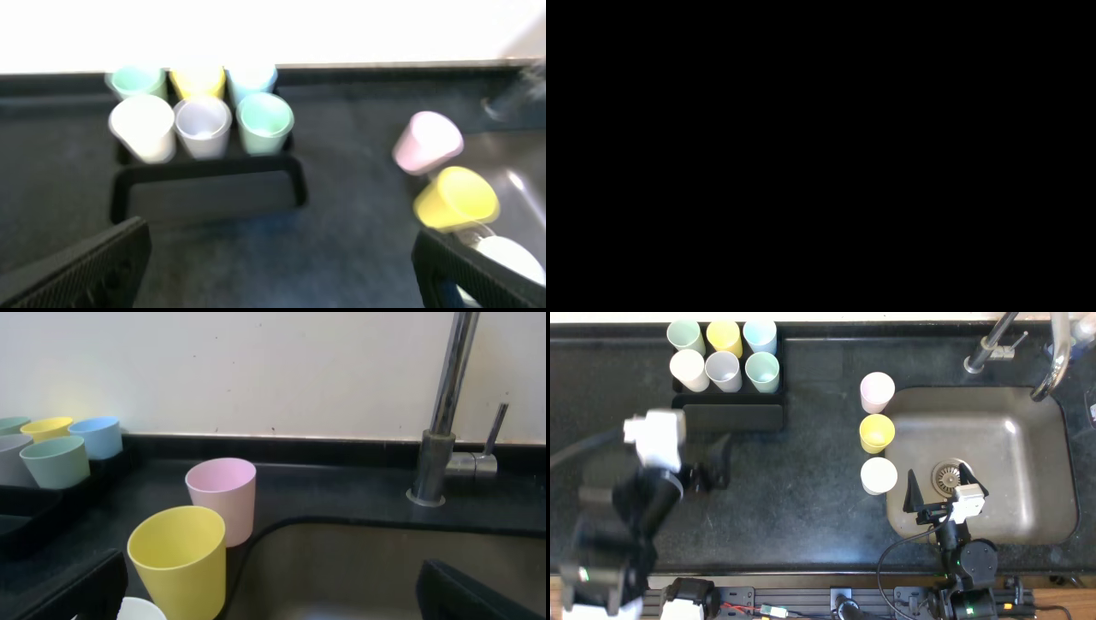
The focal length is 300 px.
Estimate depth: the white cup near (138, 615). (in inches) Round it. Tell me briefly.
It's roughly 7 inches from the lens.
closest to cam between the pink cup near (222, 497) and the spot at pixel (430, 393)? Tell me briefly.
The pink cup near (222, 497) is closest.
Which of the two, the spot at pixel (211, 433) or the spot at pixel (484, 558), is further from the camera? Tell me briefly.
I'd go with the spot at pixel (211, 433).
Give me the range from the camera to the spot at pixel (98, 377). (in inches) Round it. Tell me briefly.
Somewhere near 20 inches.
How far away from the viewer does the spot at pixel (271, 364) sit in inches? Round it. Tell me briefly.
Close to 18 inches.
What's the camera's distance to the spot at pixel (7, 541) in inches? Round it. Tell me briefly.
The spot at pixel (7, 541) sits about 13 inches away.
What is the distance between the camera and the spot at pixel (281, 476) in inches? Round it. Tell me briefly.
It's 19 inches away.
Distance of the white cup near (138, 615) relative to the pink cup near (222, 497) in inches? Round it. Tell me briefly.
It comes to 5 inches.
